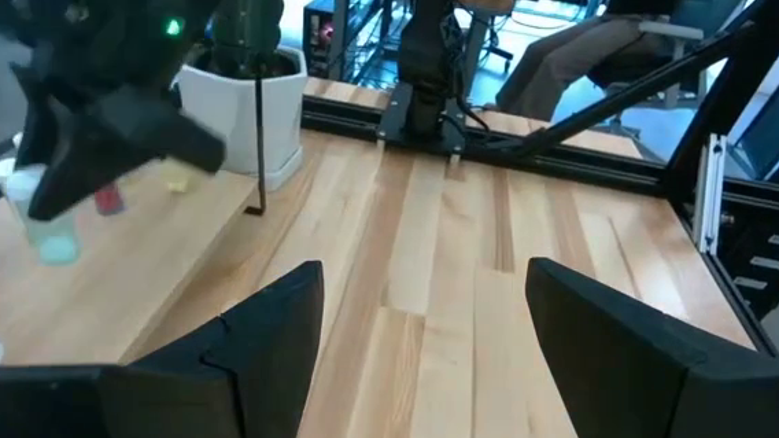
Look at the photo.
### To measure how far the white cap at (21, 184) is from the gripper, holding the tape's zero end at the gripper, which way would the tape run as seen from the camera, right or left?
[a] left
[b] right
a

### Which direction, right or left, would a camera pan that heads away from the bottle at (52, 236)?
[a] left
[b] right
b

